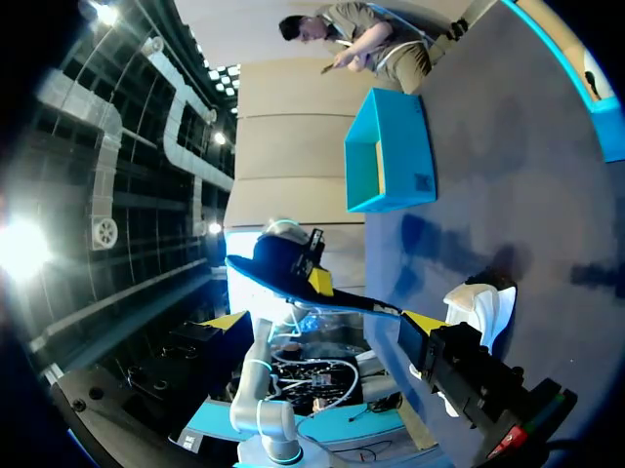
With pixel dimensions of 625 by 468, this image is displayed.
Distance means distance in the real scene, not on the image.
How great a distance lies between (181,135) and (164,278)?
3.429m

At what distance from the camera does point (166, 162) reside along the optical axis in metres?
3.428

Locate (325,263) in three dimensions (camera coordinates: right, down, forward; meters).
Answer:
(-0.008, 0.242, 2.079)

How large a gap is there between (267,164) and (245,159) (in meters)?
0.279

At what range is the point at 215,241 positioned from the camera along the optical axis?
553.4 centimetres

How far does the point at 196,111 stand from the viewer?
3847 mm

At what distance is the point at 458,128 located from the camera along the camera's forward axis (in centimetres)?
31.8

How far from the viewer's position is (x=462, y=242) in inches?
13.98

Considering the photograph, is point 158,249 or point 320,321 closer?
point 320,321

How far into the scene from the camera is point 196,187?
467.7cm

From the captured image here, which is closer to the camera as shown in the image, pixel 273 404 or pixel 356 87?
pixel 273 404

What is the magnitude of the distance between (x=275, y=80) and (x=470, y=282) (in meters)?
2.685

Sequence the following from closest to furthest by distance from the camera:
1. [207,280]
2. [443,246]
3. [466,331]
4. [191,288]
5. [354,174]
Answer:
1. [466,331]
2. [443,246]
3. [354,174]
4. [191,288]
5. [207,280]

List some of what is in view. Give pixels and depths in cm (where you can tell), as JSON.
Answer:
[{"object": "insole", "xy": [302, 291]}, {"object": "shoe", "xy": [478, 307], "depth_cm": 21.4}]

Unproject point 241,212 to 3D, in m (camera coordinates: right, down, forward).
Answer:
(-0.881, -0.290, 1.999)

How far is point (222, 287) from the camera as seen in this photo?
5.491m

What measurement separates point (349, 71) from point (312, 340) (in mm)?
3380

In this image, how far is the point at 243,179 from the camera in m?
2.221
